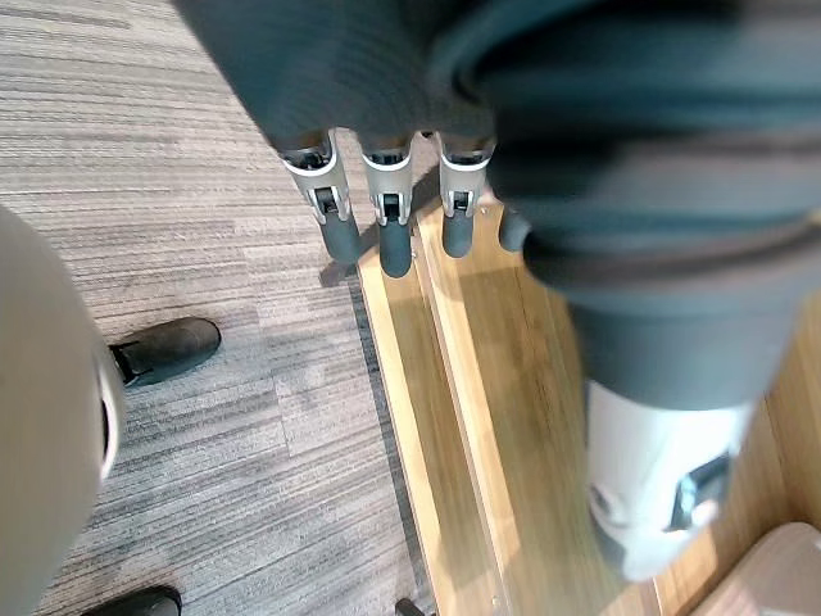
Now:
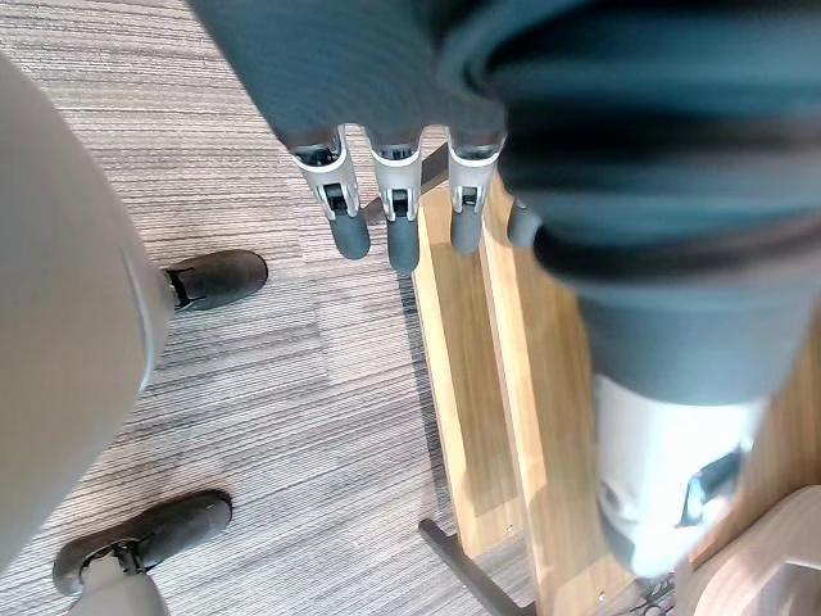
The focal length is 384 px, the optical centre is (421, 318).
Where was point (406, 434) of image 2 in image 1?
[375, 503]
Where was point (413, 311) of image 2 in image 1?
[377, 369]
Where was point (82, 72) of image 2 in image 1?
[33, 158]
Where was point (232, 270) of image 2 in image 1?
[181, 339]
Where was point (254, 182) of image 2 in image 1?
[208, 253]
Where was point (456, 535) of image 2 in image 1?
[435, 614]
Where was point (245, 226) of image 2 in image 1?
[198, 296]
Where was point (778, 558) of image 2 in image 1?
[754, 610]
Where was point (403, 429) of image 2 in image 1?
[372, 498]
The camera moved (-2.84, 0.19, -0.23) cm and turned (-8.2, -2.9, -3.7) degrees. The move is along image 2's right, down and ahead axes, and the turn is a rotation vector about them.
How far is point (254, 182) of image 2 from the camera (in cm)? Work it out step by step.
In image 1: (208, 253)
Lens distortion: small
Corrected for the turn = (208, 253) rotated by (8.2, 2.9, 3.7) degrees = (232, 184)
Shift in x = 232 - 254 = -22 px
Pixels from centre = 232 - 421 = -189 px
Depth = (focal length · move right - pixels from centre · move ahead) / shift = (384 · (-2.84) - (-189) · (-0.23)) / (-22) = (-1090.56 - 43.47) / (-22) = -1134.03 / (-22) = 51.5 cm
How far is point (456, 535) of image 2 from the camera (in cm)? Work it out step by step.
In image 1: (435, 614)
Lens distortion: small
Corrected for the turn = (435, 614) rotated by (8.2, 2.9, 3.7) degrees = (437, 536)
Shift in x = 437 - 456 = -19 px
Pixels from centre = 437 - 421 = 16 px
Depth = (focal length · move right - pixels from centre · move ahead) / shift = (384 · (-2.84) - 16 · (-0.23)) / (-19) = (-1090.56 - (-3.68)) / (-19) = -1086.88 / (-19) = 57.2 cm
